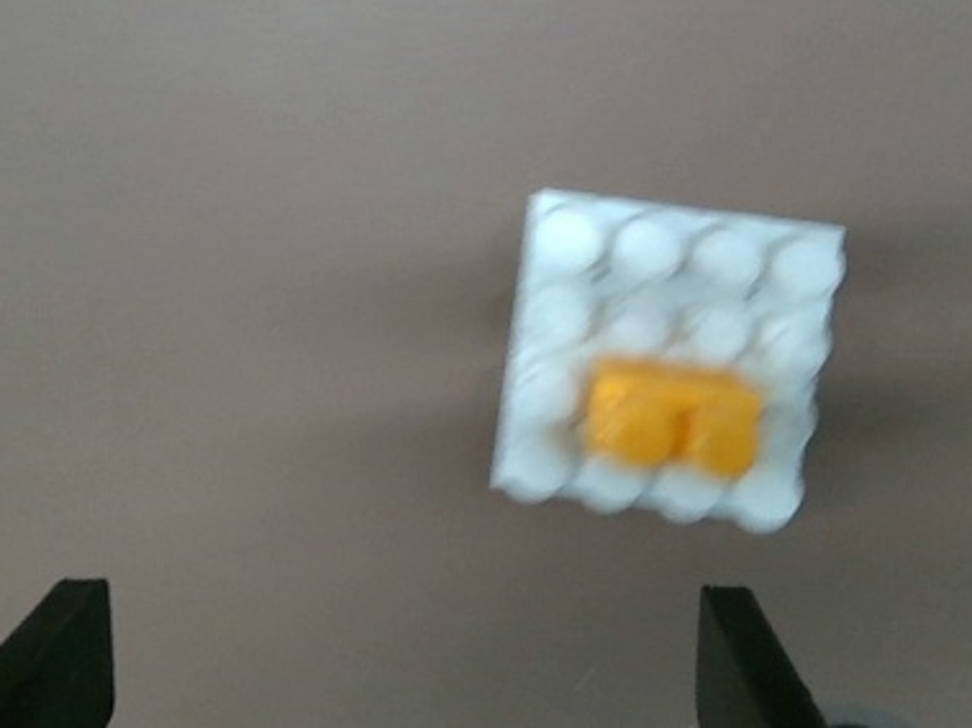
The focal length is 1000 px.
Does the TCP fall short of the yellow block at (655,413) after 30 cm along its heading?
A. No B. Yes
A
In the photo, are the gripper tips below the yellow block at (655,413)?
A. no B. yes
B
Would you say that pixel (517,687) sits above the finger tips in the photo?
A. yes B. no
B
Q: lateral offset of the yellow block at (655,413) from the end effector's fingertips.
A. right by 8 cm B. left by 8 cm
A
